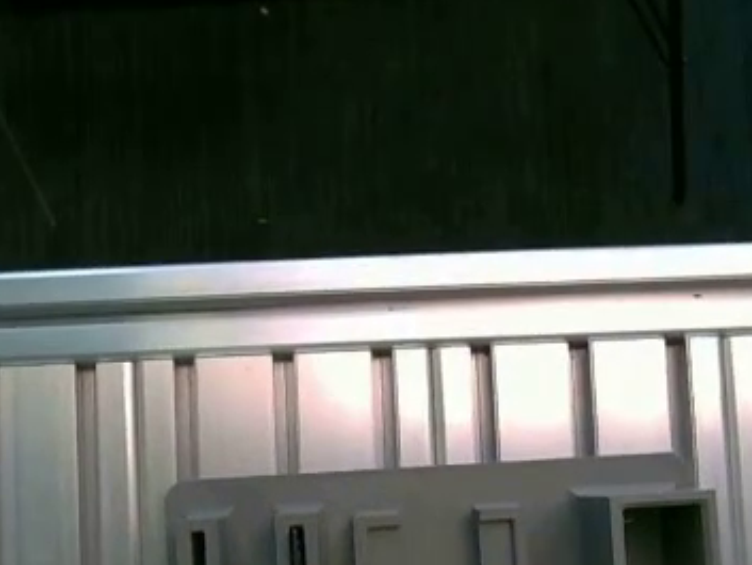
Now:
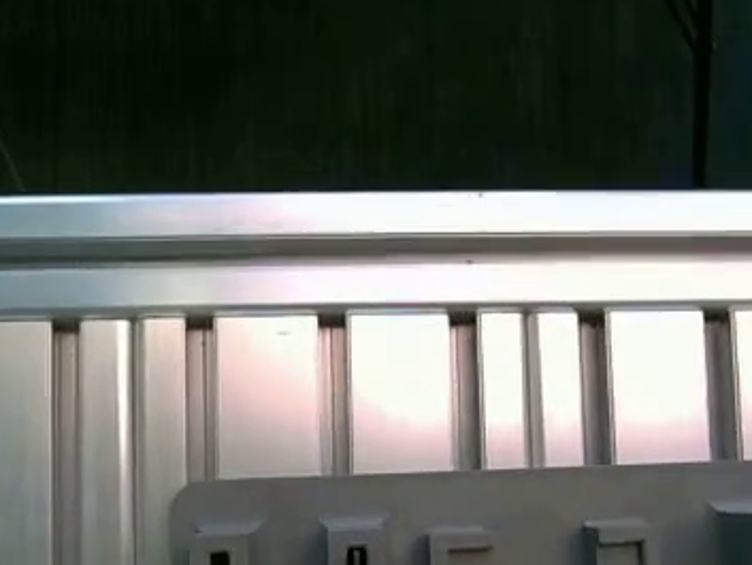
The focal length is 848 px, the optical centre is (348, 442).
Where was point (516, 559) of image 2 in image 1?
[422, 533]
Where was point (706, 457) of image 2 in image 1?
[570, 454]
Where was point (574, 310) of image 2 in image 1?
[467, 344]
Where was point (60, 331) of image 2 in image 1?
[81, 370]
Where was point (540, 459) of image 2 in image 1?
[442, 458]
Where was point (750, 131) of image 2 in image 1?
[728, 135]
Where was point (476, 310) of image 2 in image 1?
[392, 346]
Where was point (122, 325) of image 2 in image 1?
[126, 365]
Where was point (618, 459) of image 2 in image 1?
[502, 457]
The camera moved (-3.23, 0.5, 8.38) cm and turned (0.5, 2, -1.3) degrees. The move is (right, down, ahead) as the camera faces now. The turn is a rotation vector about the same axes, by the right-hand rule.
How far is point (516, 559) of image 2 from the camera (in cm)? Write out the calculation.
Match in image 1: (422, 533)
Lens distortion: small
Corrected for the turn = (422, 533) rotated by (-0.5, -2, 1.3) degrees = (390, 542)
Parallax in x = 390 - 516 = -126 px
Pixels from centre = 390 - 348 = 42 px
Depth = (focal length * move right - pixels from centre * move ahead) / parallax = (848 * (-3.23) - 42 * 8.38) / (-126) = (-2739.04 - 351.96) / (-126) = -3091 / (-126) = 24.5 cm
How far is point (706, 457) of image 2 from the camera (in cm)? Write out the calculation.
Match in image 1: (570, 454)
Lens distortion: small
Corrected for the turn = (570, 454) rotated by (-0.5, -2, 1.3) degrees = (538, 466)
Parallax in x = 538 - 706 = -168 px
Pixels from centre = 538 - 348 = 190 px
Depth = (focal length * move right - pixels from centre * move ahead) / parallax = (848 * (-3.23) - 190 * 8.38) / (-168) = (-2739.04 - 1592.2) / (-168) = -4331.24 / (-168) = 25.8 cm
